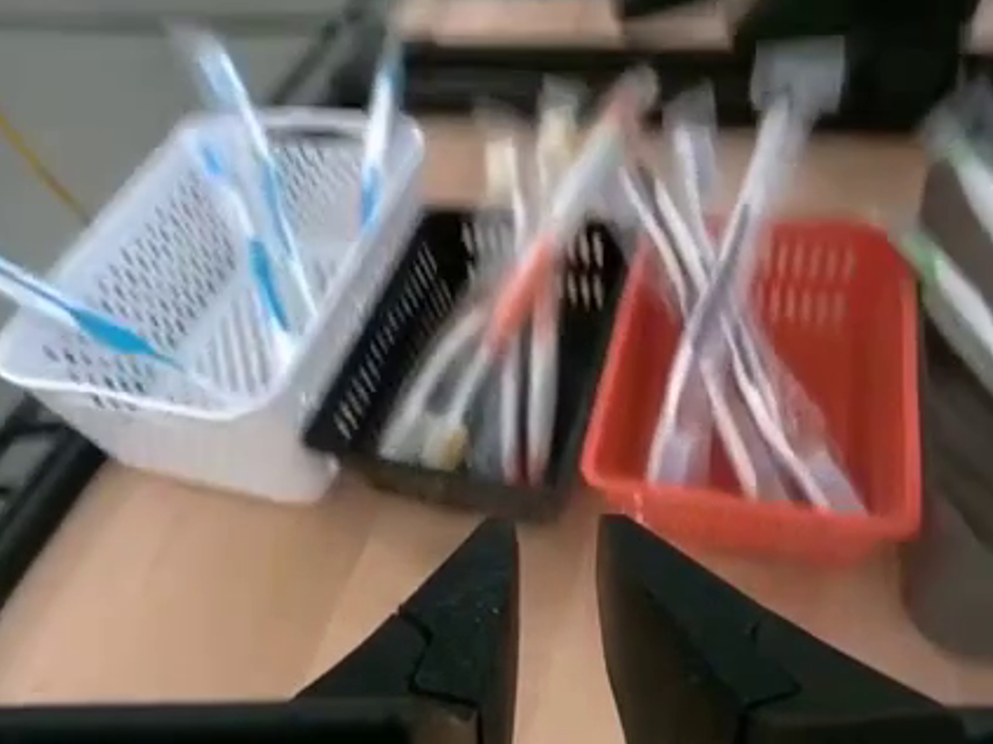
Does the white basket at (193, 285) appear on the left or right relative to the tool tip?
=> To reach the white basket at (193, 285), the hand has to go left.
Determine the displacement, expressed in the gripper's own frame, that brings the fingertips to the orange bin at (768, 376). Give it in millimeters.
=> The hand-frame displacement from the fingertips to the orange bin at (768, 376) is 105 millimetres right, 36 millimetres down and 194 millimetres forward.
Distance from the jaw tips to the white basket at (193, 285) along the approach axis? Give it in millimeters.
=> Moving straight along its axis, the tool tip reaches the level of the white basket at (193, 285) after 331 millimetres.
